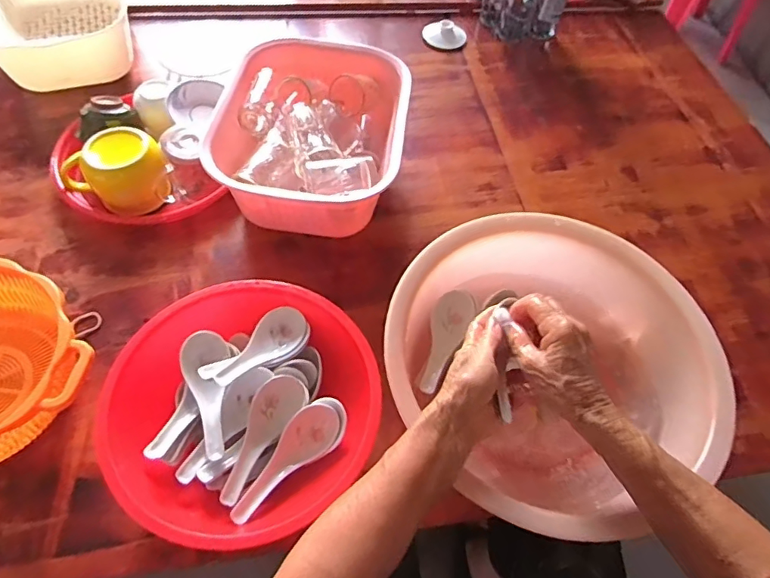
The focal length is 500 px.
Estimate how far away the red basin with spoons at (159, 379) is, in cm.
49.7
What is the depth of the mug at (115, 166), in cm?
64.4
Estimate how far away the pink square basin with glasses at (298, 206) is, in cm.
67.2
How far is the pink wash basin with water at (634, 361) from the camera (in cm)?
52.4
